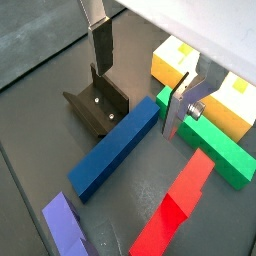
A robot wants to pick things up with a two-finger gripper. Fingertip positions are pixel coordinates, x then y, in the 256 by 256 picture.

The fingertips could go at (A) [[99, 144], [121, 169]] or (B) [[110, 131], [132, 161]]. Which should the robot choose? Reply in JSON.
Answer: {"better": "B", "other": "blocked"}

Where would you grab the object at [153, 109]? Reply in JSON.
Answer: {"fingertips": [[112, 125], [142, 154]]}

